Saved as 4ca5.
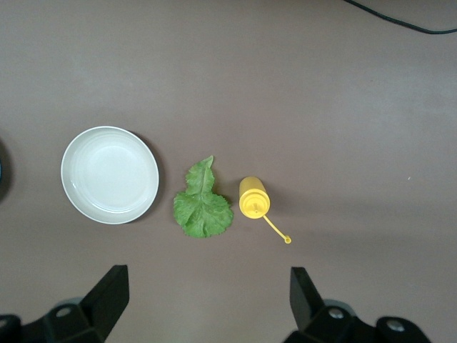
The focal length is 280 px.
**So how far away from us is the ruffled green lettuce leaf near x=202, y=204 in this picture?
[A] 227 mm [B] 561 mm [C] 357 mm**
B

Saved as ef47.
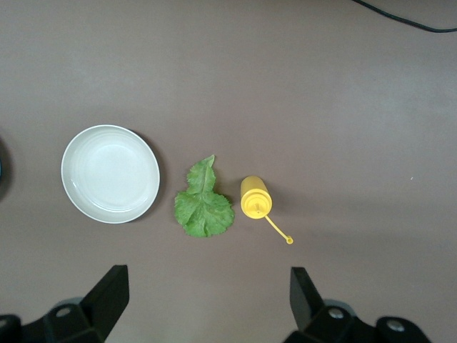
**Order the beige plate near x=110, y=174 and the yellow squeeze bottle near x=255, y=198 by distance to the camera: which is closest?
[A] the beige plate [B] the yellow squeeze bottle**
B

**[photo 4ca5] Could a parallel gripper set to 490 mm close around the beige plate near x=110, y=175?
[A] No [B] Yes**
B

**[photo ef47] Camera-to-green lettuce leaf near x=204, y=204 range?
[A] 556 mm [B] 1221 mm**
A

